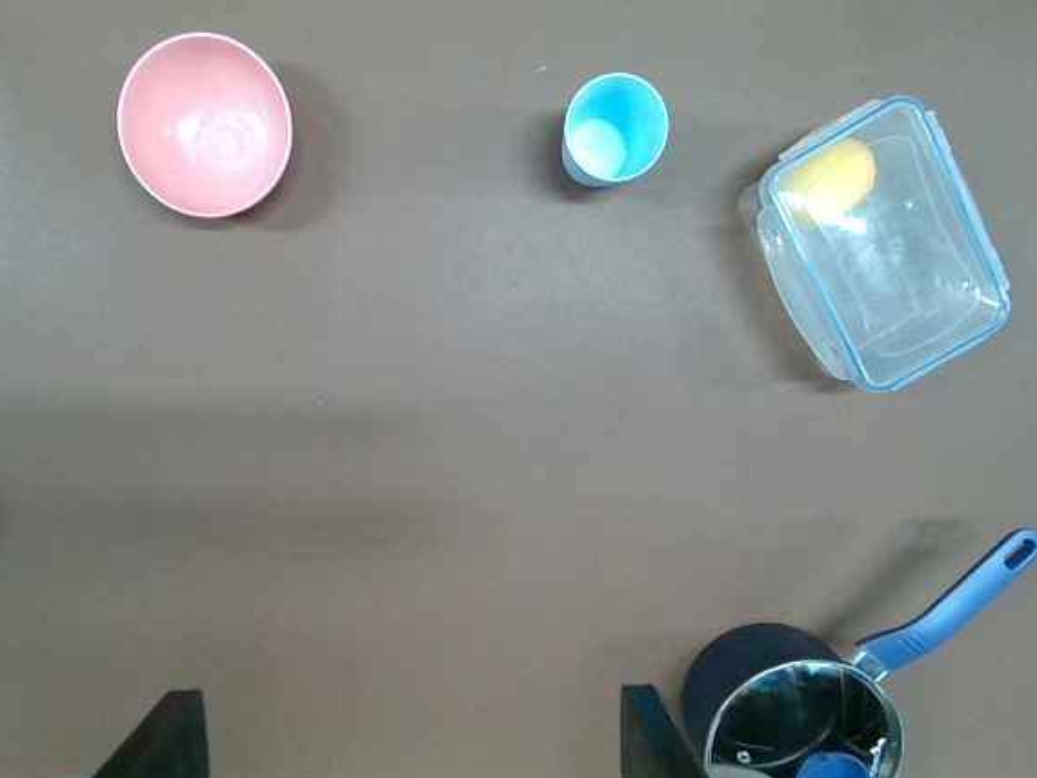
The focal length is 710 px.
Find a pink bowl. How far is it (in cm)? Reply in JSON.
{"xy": [206, 119], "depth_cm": 56.8}
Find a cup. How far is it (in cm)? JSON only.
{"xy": [617, 117], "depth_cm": 56.4}
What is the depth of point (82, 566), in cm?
64.9
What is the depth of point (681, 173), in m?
0.591
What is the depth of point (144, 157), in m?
0.551
